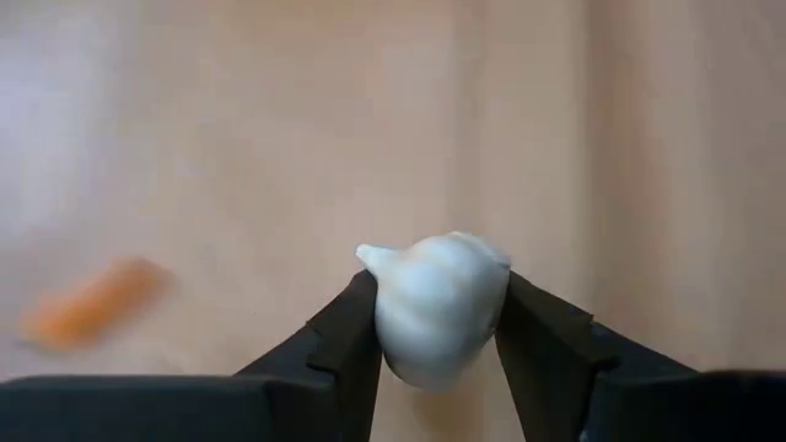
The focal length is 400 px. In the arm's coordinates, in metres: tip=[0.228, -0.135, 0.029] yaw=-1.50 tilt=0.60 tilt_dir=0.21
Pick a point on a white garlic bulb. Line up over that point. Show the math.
White garlic bulb: at (440, 278)
Where the gripper would land: (433, 294)
Offset right in the picture ≈ 0.002 m
Offset up in the picture ≈ 0.002 m
Picture right, in the arm's axes = (cos(yaw), sin(yaw)) = (cos(-1.50), sin(-1.50)) = (0.071, -0.997)
Picture up, in the arm's axes = (-sin(yaw), cos(yaw)) = (0.997, 0.071)
Move = offset right · picture right + offset up · picture up = 0.002 · (0.071, -0.997) + 0.002 · (0.997, 0.071) = (0.002, -0.002) m
New position = tip + move = (0.228, -0.135) + (0.002, -0.002) = (0.230, -0.137) m
Distance to move = √(0.002² + (-0.002)²) = 0.003 m
Lined up to begin with (within 0.02 m)? 0.003 < 0.02, so yes
